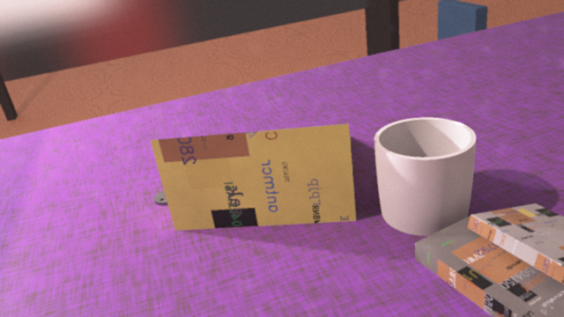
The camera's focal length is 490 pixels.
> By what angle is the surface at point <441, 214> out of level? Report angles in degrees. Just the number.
86
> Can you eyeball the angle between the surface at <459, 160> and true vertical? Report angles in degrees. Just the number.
0
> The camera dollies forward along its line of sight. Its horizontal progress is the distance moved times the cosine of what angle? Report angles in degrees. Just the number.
27
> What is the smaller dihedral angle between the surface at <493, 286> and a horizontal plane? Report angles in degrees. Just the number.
0
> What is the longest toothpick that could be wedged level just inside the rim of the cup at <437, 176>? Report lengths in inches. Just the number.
2.6
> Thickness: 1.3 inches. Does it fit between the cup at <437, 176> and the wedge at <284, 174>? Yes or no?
No.
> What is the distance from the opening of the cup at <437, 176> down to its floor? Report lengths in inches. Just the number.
2.5
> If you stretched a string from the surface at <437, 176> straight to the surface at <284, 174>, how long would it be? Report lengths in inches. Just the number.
4.5
